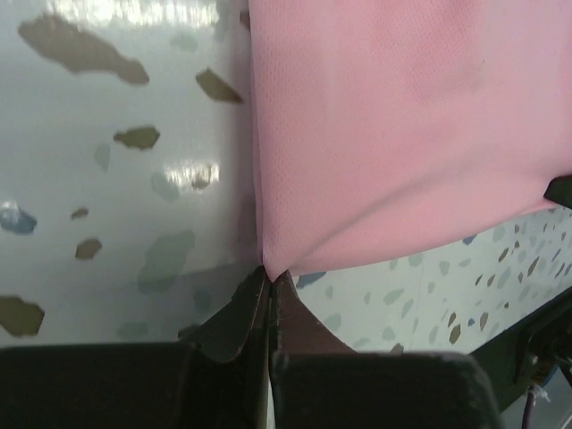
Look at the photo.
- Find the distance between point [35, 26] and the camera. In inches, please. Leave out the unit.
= 3.5
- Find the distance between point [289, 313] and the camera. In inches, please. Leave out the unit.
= 3.7
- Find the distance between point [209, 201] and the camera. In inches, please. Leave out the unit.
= 5.1
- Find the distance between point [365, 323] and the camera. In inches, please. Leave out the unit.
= 8.1
